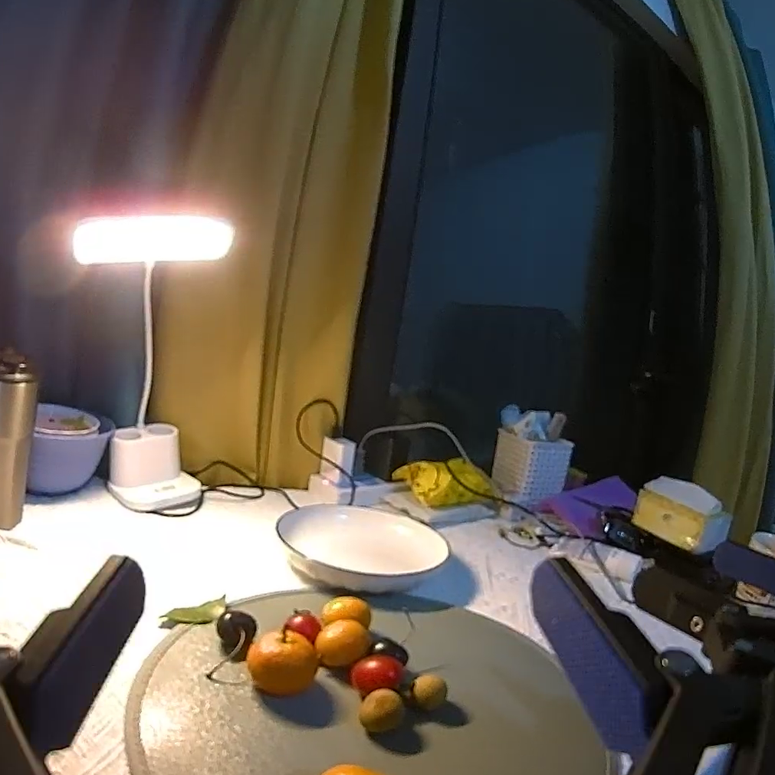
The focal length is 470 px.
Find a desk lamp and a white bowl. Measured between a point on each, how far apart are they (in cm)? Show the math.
Desk lamp: pixel (147, 479), depth: about 53.2 cm
White bowl: pixel (356, 549), depth: about 48.7 cm
Gap in the image plane: about 25.7 cm
Depth gap = 53.2 - 48.7 = 4.5 cm
Distance = sqrt(gap in the image plane^2 + depth gap^2) = sqrt(25.7^2 + 4.5^2) = 26.1 cm
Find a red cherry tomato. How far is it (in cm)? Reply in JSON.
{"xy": [373, 673], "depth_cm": 26.0}
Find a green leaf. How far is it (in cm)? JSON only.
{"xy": [185, 614], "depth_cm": 32.1}
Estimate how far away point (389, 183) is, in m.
0.662
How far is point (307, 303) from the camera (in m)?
0.590
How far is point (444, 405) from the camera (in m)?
0.823
